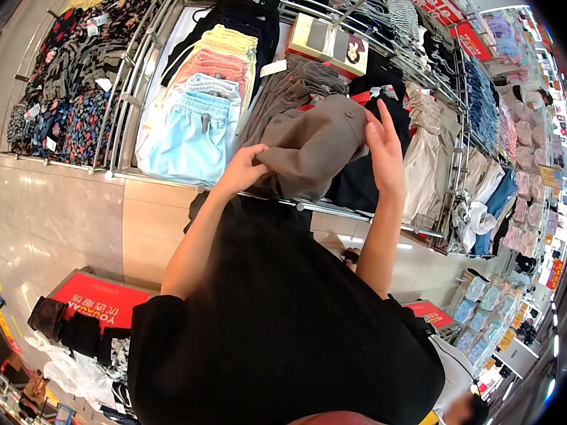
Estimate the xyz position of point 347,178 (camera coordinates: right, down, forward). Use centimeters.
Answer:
(22.0, -11.7, 72.2)

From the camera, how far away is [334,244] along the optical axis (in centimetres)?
167.5

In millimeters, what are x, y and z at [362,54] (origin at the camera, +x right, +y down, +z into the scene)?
(309, -587, 617)

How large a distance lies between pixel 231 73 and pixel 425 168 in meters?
0.886

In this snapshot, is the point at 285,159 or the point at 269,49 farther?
the point at 269,49

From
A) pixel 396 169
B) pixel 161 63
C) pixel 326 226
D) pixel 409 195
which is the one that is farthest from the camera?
pixel 326 226

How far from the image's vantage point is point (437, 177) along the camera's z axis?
0.904 m

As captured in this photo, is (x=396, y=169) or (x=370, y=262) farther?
(x=370, y=262)

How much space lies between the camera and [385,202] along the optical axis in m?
0.353

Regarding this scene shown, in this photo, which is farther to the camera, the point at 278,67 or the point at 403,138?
the point at 403,138

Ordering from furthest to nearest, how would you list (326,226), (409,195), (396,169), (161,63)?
(326,226)
(409,195)
(161,63)
(396,169)

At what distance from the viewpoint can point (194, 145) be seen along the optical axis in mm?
576

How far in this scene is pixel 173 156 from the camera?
1.793 feet

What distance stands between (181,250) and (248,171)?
0.625 ft

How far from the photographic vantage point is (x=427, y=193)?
0.908 meters

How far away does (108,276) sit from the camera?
1.172m

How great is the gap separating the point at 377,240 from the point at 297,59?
558 millimetres

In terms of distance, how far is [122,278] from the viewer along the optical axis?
48.41 inches

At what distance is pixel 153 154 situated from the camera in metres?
0.520

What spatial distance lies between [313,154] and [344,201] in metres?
0.444

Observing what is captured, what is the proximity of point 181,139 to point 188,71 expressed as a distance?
0.680 feet

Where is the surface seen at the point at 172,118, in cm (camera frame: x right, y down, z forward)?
(-31.4, -27.4, 52.7)

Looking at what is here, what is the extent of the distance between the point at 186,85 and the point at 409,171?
2.966ft
